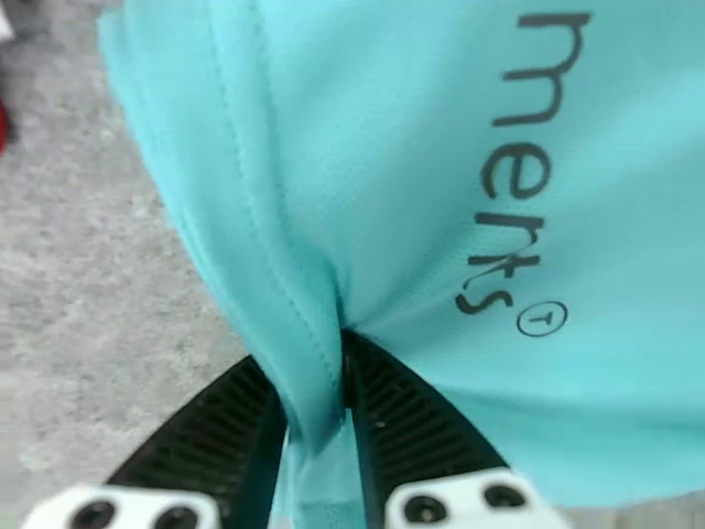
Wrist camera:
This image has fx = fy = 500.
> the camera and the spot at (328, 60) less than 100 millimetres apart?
Yes.
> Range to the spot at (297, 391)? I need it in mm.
110 millimetres.
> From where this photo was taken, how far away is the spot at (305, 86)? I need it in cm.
8.7 centimetres.
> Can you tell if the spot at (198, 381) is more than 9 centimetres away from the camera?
Yes.
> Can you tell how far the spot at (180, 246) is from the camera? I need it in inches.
4.1 inches.
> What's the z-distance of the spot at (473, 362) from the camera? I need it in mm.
128 millimetres.
